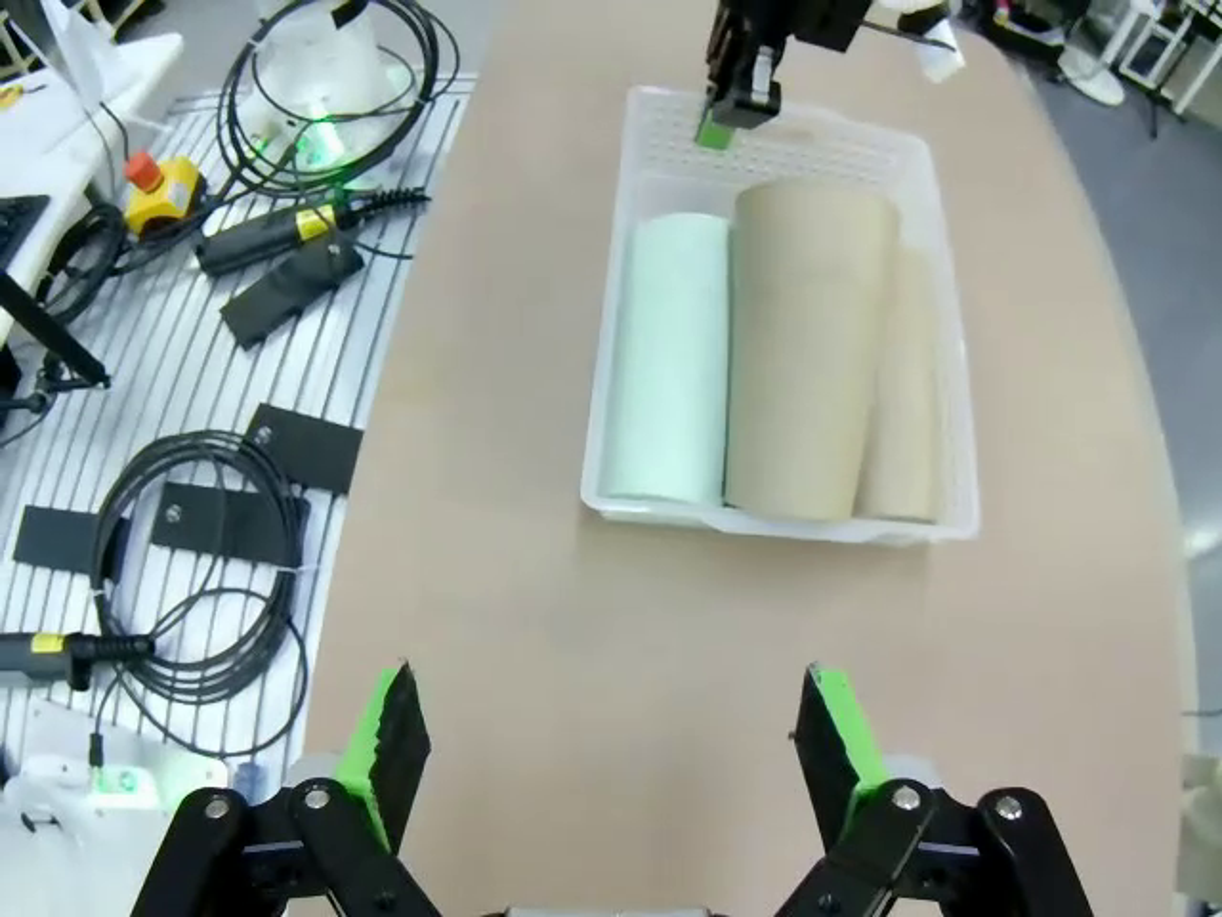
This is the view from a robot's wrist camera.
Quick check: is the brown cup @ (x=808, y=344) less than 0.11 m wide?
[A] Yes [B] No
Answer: [A]
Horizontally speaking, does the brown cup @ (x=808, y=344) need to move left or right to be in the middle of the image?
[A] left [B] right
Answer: [A]
